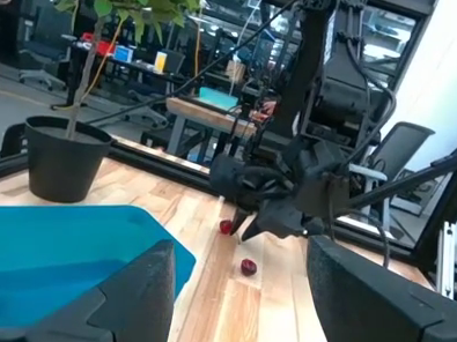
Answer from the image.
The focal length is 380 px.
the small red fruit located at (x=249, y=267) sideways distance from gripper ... right by 4.9 cm
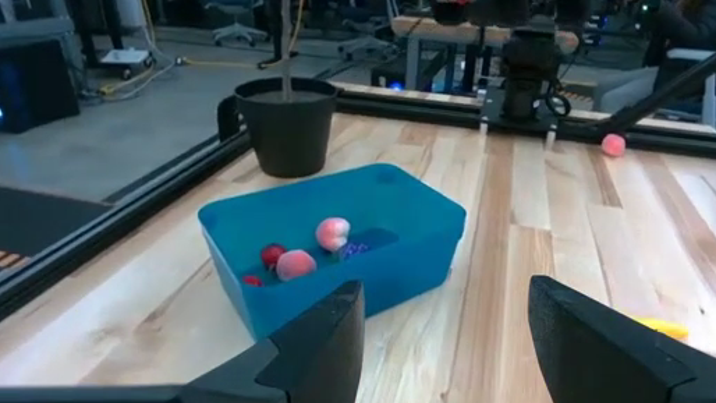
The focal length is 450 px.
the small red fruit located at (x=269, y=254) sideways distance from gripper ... left by 12.7 cm
